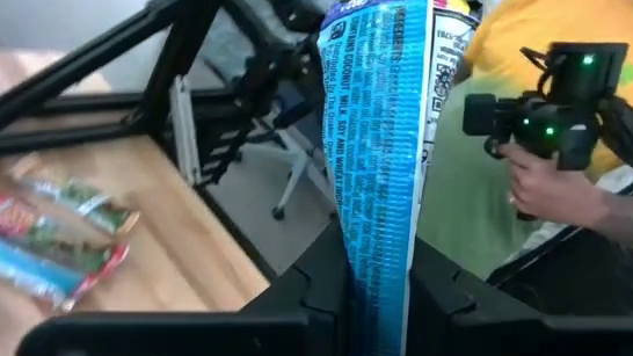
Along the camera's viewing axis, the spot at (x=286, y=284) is 0.068 m out.
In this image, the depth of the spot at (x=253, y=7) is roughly 0.722 m.
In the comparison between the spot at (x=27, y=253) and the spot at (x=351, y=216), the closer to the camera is the spot at (x=351, y=216).
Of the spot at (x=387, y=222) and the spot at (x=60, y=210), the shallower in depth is the spot at (x=387, y=222).
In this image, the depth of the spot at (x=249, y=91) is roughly 0.757 m.
